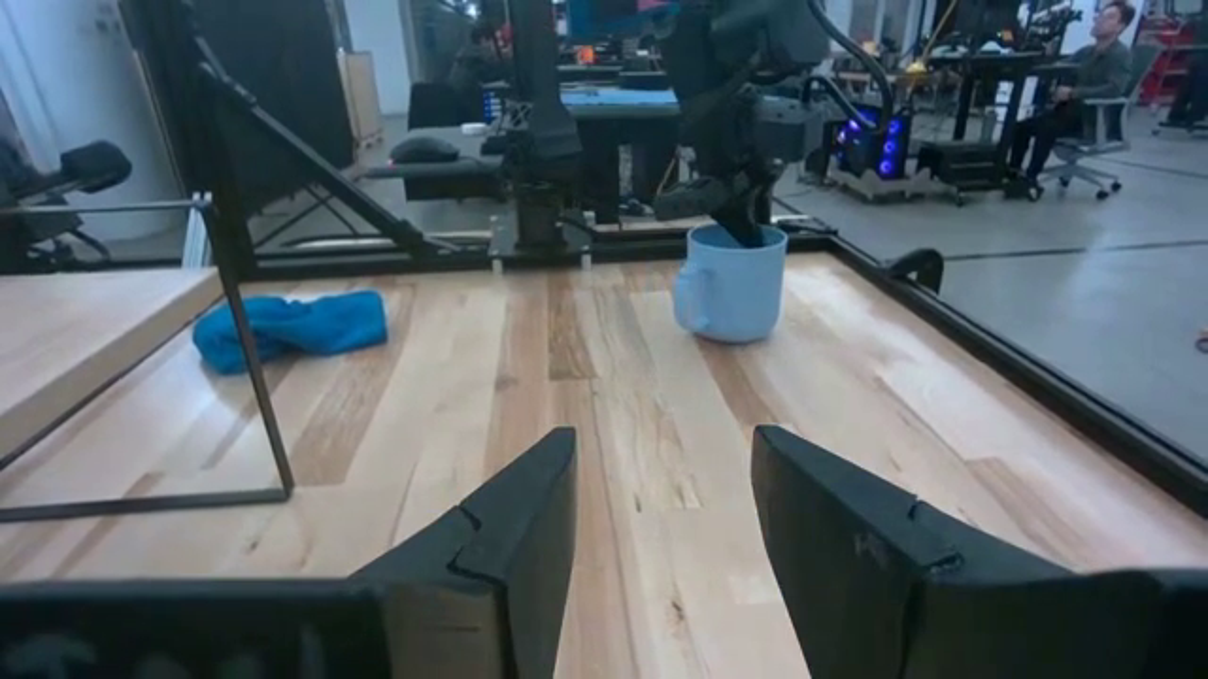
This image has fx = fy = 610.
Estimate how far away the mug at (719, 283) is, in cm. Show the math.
Actual size ≈ 9.3 cm
Edges: (676, 282), (782, 285)
Size in pixels = √((782 - 676)² + (285 - 282)²) = 106 px
Distance from the camera = focal length × actual size / size in pixels = 610 × 9.3 / 106 = 53.5 cm
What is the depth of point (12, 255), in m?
0.68
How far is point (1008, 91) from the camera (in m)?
4.45
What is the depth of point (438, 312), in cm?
63.5
